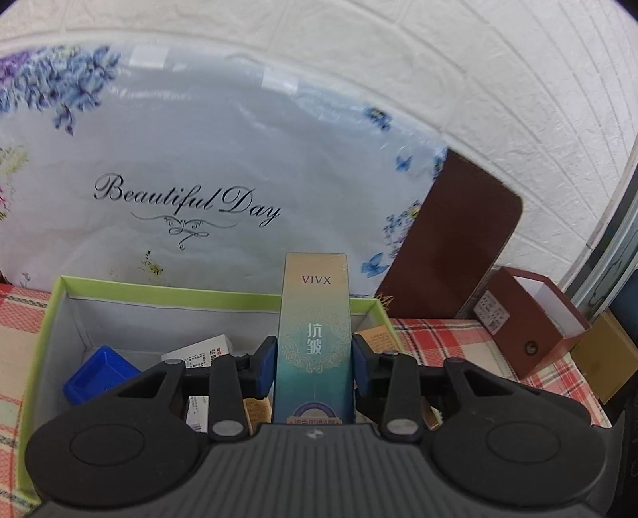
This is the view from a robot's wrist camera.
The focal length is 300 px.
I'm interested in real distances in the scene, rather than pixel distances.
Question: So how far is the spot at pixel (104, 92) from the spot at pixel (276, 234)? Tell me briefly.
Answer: Best guess: 20.3 cm.

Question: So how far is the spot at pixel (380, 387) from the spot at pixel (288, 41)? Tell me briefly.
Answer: Best guess: 24.8 cm.

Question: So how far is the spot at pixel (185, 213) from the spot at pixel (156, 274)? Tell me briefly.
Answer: Best guess: 7.7 cm.

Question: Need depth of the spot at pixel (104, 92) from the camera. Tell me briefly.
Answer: Somewhere near 15.0 cm.

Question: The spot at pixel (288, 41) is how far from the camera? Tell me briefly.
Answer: 18.7 cm or so.

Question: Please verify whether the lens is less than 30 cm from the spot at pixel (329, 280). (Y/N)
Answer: Y.

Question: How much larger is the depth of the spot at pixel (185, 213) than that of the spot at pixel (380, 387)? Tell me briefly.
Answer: The spot at pixel (185, 213) is farther by 14.0 cm.

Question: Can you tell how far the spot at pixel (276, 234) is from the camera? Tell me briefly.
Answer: Estimated at 27.7 cm.

